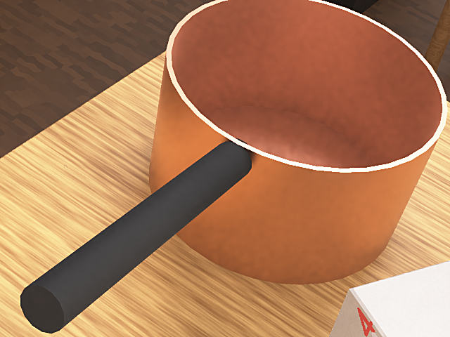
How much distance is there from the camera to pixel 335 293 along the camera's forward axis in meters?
0.58

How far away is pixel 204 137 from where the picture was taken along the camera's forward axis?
53.1 cm

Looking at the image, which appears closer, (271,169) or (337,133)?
(271,169)

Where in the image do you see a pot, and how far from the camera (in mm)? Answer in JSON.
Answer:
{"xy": [283, 108], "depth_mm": 695}

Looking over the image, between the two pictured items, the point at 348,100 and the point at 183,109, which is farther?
the point at 348,100

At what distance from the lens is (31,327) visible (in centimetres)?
52.2

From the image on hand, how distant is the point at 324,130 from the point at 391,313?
400 mm

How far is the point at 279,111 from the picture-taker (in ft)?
2.28

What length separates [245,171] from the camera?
51.6cm

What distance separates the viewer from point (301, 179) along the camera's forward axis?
51.9 cm

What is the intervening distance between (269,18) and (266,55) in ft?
0.10

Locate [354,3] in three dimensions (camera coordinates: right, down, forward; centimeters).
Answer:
(27.0, -34.6, 204.1)

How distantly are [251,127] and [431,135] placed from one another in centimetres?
14.0

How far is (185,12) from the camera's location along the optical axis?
2.00 m

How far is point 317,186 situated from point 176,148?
0.290 ft

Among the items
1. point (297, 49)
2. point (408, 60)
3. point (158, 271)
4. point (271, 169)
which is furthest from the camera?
point (297, 49)

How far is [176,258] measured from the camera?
578 mm

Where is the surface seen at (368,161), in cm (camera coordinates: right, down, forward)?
(9.9, -0.5, 67.1)
